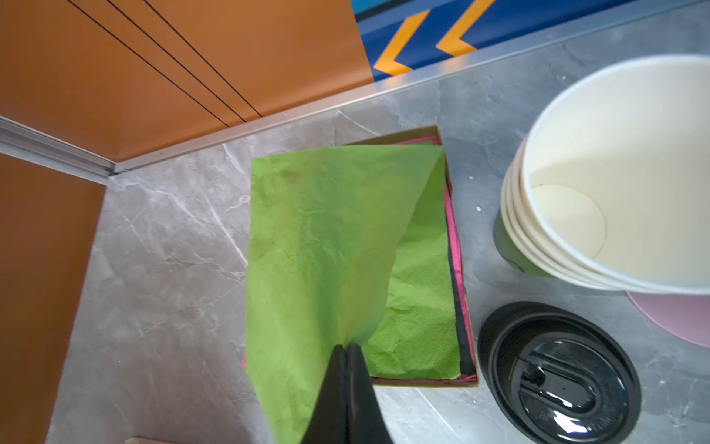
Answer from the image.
Out of the spot at pixel (338, 80) and the spot at pixel (208, 14), which is closer in?
the spot at pixel (208, 14)
From the camera's point of view, is the spot at pixel (521, 308) more than 440 millimetres away? Yes or no?
no
Which object, the spot at pixel (116, 309) or the spot at pixel (70, 34), has more distance to the camera?
the spot at pixel (116, 309)
Estimate the distance between the camera and the spot at pixel (448, 102). Roughly is fine. Don't use digits.
three hundred five millimetres
At what distance from the camera does the spot at pixel (257, 66) appear? Roughly is fine. Don't use digits.
three hundred forty-nine millimetres
